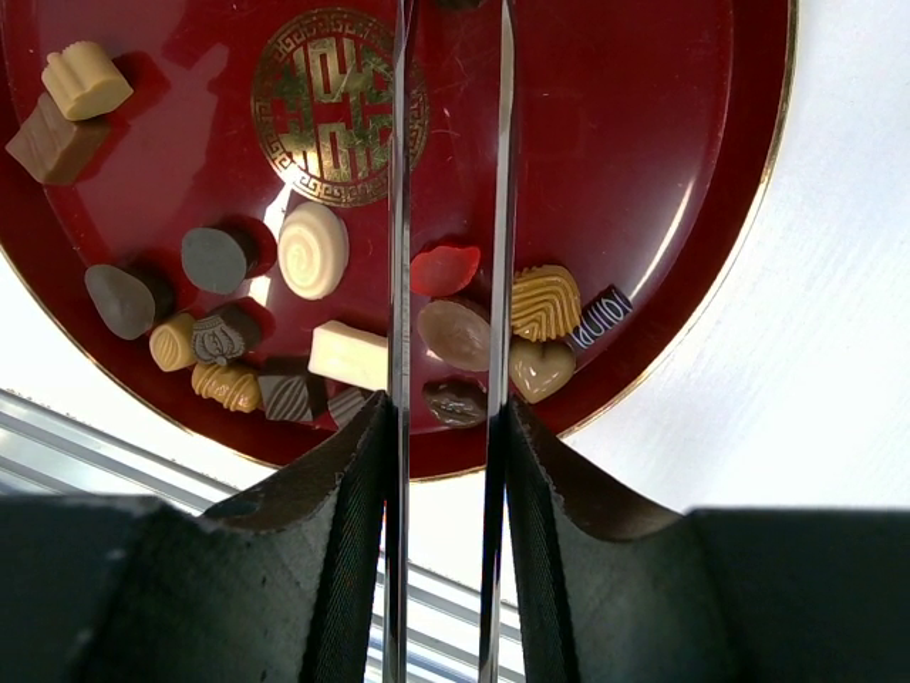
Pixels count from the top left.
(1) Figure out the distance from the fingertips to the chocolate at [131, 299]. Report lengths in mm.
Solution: 160
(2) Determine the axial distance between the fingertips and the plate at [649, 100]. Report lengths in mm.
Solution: 106
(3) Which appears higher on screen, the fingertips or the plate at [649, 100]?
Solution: the plate at [649, 100]
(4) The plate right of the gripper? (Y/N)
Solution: Y
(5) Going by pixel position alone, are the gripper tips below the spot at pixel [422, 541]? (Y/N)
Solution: N
